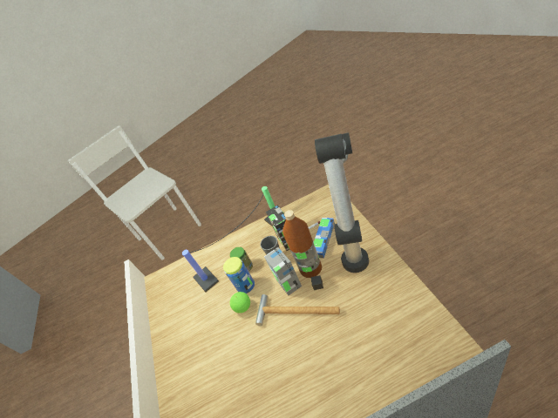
What's the depth to the box at (282, 271)? A rough figure will do. Reply in plain English. Answer: The box at (282, 271) appears at a camera distance of 1.2 metres.
So is the jar at (239, 274) further from the camera than 0.9 metres, would you say? Answer yes or no. Answer: Yes
Please estimate how far the jar at (239, 274) lies from the bottle at (302, 246). A rough figure will do. Reply in plain English. Answer: Straight-line distance, the jar at (239, 274) to the bottle at (302, 246): 0.3 metres.
The bottle at (302, 246) or pixel (20, 407), which one's closer? Reply in plain English. Answer: When pixel (20, 407) and the bottle at (302, 246) are compared by distance to the camera, the closer is the bottle at (302, 246).
Pixel (305, 252) is less than 3.1 metres from camera, true? Answer yes or no. Answer: Yes
Please compute the straight-line distance between the box at (282, 271) and pixel (243, 297). A rough figure will do. Reply in plain English. Answer: The actual distance between the box at (282, 271) and pixel (243, 297) is close to 0.2 metres.
